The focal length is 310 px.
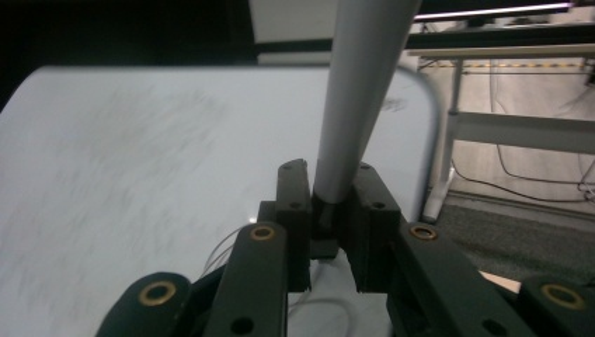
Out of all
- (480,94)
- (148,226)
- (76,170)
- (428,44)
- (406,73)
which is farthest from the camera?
(480,94)

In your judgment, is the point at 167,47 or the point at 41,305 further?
the point at 167,47

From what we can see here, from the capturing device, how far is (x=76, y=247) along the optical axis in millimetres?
179

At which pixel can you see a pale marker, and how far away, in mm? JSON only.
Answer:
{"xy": [358, 98], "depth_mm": 60}

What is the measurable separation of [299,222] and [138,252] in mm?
121

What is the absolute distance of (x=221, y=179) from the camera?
0.507 feet

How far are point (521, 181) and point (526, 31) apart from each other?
1128 mm

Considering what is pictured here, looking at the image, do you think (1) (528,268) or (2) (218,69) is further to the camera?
(1) (528,268)

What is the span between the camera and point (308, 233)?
0.08 meters

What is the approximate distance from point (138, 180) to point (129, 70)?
103mm

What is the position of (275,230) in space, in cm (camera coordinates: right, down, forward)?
(-0.5, 1.5, 7.2)

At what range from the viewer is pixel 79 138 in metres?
0.23

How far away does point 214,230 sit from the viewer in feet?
0.47

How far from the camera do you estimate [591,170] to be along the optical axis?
1.55 meters

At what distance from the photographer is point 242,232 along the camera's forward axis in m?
0.07

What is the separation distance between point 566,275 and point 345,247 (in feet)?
4.60

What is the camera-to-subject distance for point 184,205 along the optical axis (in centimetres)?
15.8

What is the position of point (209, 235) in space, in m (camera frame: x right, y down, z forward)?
(-0.041, 0.032, 0.144)
